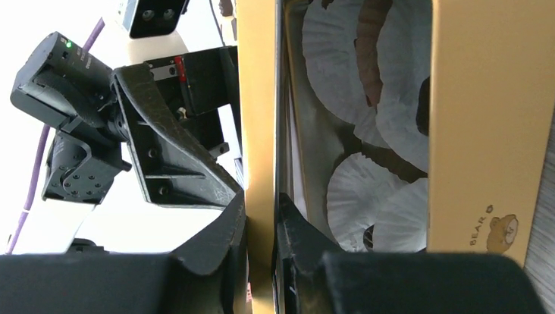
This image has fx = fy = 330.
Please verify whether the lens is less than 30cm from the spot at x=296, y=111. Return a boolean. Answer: True
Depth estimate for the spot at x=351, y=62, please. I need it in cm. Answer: 19.1cm
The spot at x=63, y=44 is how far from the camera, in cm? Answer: 25.4cm
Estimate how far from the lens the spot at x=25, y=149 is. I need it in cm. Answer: 68.7cm
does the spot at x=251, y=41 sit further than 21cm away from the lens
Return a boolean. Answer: False
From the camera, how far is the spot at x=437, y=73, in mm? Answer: 92mm
